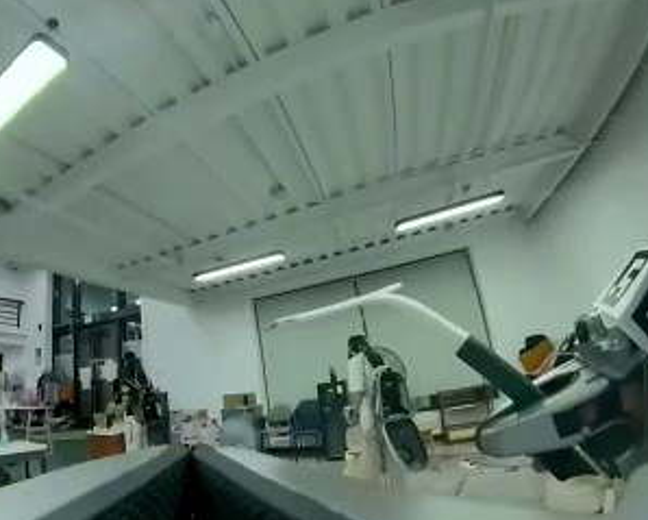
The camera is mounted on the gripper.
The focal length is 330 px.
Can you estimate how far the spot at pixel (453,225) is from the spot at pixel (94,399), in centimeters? About 702 centimetres
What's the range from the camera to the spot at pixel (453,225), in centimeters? About 538 centimetres
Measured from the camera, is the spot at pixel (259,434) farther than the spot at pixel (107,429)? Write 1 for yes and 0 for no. 1
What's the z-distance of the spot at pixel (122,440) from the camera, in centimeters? About 282 centimetres
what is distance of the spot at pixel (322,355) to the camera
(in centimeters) About 510 centimetres
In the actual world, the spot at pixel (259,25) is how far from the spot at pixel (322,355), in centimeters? About 447 centimetres
